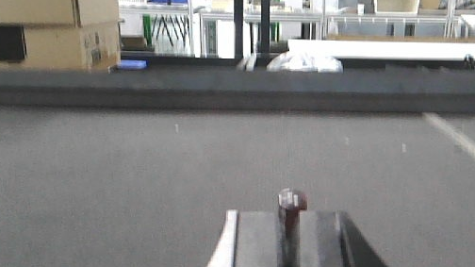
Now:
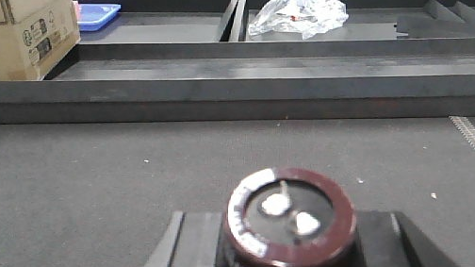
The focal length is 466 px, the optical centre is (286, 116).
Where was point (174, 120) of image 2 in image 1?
[198, 108]
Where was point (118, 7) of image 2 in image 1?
[145, 62]
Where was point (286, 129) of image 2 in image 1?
[288, 115]
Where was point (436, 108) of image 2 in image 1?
[411, 104]
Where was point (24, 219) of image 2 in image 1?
[82, 149]
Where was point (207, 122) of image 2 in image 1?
[225, 110]
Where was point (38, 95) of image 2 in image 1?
[91, 83]
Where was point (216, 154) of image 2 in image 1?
[232, 125]
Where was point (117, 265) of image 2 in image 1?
[157, 170]
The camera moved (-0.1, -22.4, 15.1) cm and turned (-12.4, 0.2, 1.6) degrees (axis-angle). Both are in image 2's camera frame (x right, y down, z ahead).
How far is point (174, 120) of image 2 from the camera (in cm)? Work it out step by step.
Same point in image 1: (198, 108)
Lens distortion: small
Without the rotation = (198, 108) rotated by (12.4, -0.2, -1.6) degrees = (192, 8)
Parallax in y = 8 - 120 = -112 px
Pixels from centre = 8 - 116 = -108 px
Depth = (focal length * move down - pixels from centre * move ahead) / parallax = (466 * (-22.4) - (-108) * 15.1) / (-112) = (-10438.4 - (-1630.8)) / (-112) = -8807.6 / (-112) = 78.6 cm
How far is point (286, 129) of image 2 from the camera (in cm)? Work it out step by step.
Same point in image 1: (288, 115)
Lens distortion: small
Without the rotation = (288, 115) rotated by (12.4, -0.2, -1.6) degrees = (285, 12)
Parallax in y = 12 - 129 = -117 px
Pixels from centre = 12 - 116 = -104 px
Depth = (focal length * move down - pixels from centre * move ahead) / parallax = (466 * (-22.4) - (-104) * 15.1) / (-117) = (-10438.4 - (-1570.4)) / (-117) = -8868 / (-117) = 75.8 cm
